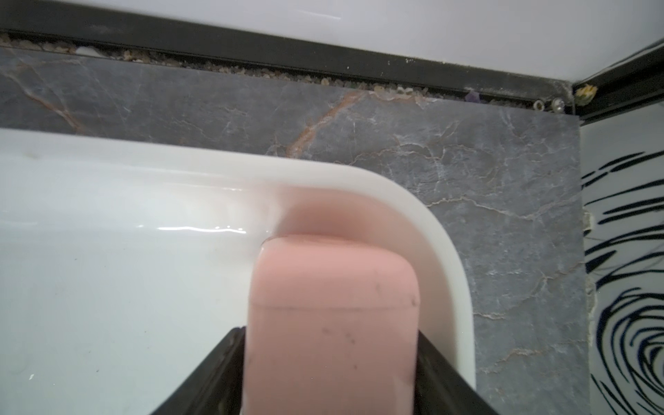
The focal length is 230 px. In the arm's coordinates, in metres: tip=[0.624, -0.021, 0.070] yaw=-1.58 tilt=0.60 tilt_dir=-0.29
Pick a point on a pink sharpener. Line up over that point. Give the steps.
Pink sharpener: pixel (334, 316)
Where the gripper would land: (326, 338)
Gap right in the picture ~ -0.004 m
Gap up in the picture ~ 0.019 m
Picture right, in the arm's axes = (cos(yaw), sin(yaw)) = (cos(-1.58), sin(-1.58)) = (-0.009, -1.000)
Picture up, in the arm's axes = (-sin(yaw), cos(yaw)) = (1.000, -0.009)
Move = gap right * picture right + gap up * picture up = -0.004 * (-0.009, -1.000) + 0.019 * (1.000, -0.009) = (0.019, 0.004) m
Goal = tip + move = (0.624, -0.021) + (0.019, 0.004) = (0.643, -0.017) m
Length of the move = sqrt(0.019**2 + 0.004**2) = 0.019 m
Lined up before moving (within 0.02 m)? 0.019 < 0.02, so yes
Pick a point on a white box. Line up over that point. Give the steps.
White box: pixel (452, 287)
Where the gripper would land: (326, 338)
Gap right in the picture ~ 0.040 m
Gap up in the picture ~ 0.022 m
Picture right, in the arm's axes = (cos(yaw), sin(yaw)) = (cos(-1.58), sin(-1.58)) = (-0.009, -1.000)
Picture up, in the arm's axes = (-sin(yaw), cos(yaw)) = (1.000, -0.009)
Move = gap right * picture right + gap up * picture up = 0.040 * (-0.009, -1.000) + 0.022 * (1.000, -0.009) = (0.022, -0.040) m
Goal = tip + move = (0.624, -0.021) + (0.022, -0.040) = (0.646, -0.061) m
Length of the move = sqrt(0.022**2 + (-0.040)**2) = 0.046 m
Lined up before moving (within 0.02 m)? 0.046 >= 0.02, so no
